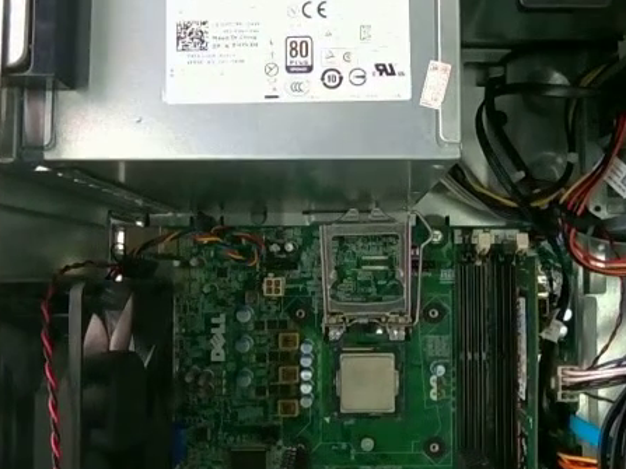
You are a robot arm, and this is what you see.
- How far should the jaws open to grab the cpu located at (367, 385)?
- roughly 0.033 meters
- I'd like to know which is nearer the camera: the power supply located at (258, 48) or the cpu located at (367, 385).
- the power supply
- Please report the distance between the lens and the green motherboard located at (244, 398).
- roughly 0.311 meters
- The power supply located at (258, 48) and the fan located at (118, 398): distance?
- roughly 0.136 meters
